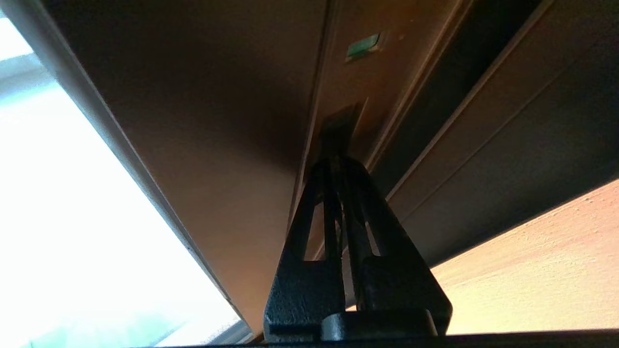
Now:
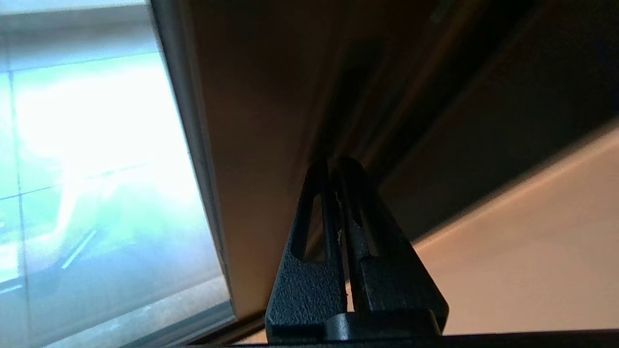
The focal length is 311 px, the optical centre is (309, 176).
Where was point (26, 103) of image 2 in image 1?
[8, 152]
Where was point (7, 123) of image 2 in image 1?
out of view
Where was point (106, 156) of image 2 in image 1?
[100, 194]
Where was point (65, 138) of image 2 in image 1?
[54, 183]
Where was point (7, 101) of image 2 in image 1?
out of view
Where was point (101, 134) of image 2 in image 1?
[91, 172]
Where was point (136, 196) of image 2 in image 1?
[137, 230]
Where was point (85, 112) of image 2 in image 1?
[71, 152]
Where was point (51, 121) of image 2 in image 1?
[37, 167]
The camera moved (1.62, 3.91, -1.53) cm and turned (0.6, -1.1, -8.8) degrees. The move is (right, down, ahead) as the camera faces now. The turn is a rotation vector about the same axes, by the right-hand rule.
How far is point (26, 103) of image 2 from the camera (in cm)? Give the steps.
In image 1: (8, 152)
Lens distortion: small
Without the rotation = (8, 152) rotated by (-0.6, 1.1, 8.8) degrees = (27, 111)
Shift in y = 111 - 103 = 8 px, too small to triangulate
Estimated depth ≈ 124.0 cm
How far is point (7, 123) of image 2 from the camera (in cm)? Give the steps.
In image 1: out of view, so can't triangulate
Estimated depth ≈ 119.2 cm
